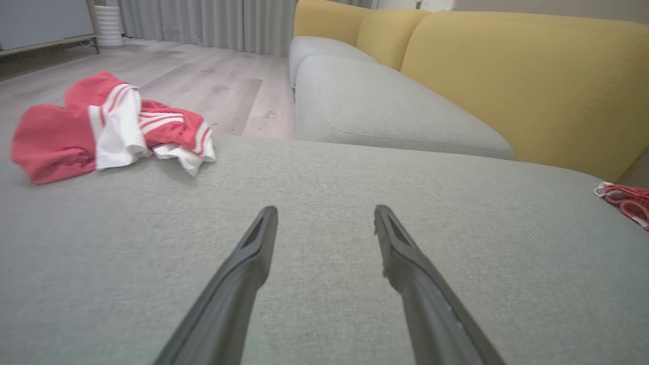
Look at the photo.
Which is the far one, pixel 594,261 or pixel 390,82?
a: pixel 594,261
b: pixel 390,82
b
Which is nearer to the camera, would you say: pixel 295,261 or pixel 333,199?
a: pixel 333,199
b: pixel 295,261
b
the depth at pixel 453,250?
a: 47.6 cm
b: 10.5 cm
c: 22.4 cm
c
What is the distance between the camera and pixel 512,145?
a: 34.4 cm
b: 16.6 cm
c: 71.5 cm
c
